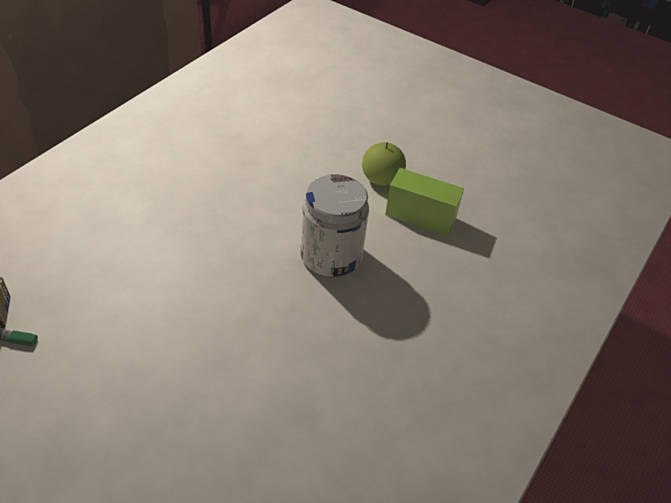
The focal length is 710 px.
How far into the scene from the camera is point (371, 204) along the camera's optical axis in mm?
987

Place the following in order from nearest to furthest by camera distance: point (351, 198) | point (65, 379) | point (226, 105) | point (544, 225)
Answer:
1. point (65, 379)
2. point (351, 198)
3. point (544, 225)
4. point (226, 105)

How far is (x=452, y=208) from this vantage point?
91.9 centimetres

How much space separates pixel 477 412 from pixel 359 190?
0.939ft

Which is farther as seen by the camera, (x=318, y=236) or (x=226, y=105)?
(x=226, y=105)

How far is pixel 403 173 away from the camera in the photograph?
3.119 feet

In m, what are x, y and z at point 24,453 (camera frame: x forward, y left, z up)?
(0.708, 0.310, -0.202)

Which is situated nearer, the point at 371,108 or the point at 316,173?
the point at 316,173

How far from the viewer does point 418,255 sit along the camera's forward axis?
3.044 feet

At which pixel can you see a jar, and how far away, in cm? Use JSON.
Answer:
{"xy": [334, 225], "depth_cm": 82.4}

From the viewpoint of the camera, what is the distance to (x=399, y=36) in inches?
50.97

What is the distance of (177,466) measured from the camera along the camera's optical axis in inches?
27.95

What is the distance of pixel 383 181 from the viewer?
38.87 inches

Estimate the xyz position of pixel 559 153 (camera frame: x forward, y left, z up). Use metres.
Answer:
(1.092, -0.344, 0.150)

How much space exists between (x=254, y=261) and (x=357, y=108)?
36.5 cm

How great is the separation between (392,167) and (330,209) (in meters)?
0.189

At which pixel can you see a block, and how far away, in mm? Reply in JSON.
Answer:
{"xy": [423, 201], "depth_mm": 931}

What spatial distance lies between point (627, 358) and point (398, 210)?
4.108 feet

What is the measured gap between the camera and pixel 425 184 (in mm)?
939

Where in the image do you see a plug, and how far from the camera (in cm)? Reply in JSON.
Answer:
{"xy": [18, 338], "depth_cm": 78.9}
